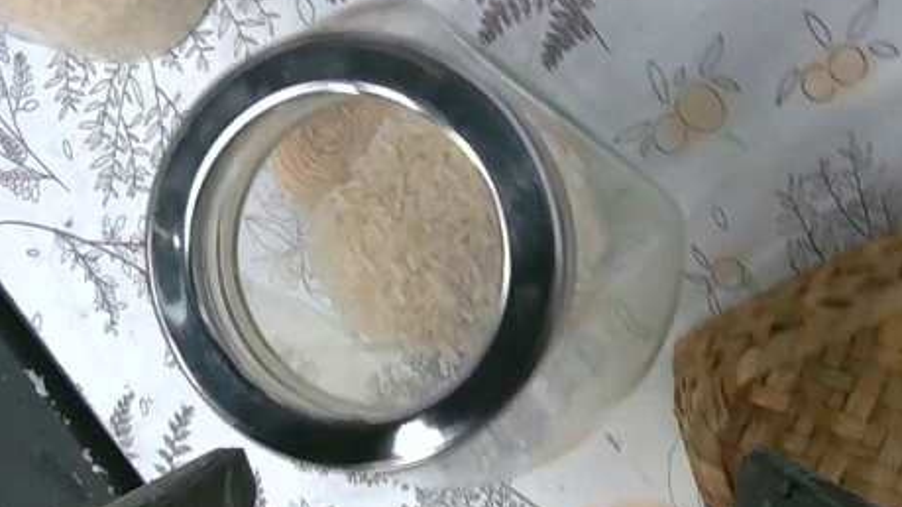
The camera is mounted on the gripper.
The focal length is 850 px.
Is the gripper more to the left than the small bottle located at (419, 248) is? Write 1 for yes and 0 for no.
0
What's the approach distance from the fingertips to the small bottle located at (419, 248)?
The approach depth from the fingertips to the small bottle located at (419, 248) is about 9.2 cm.
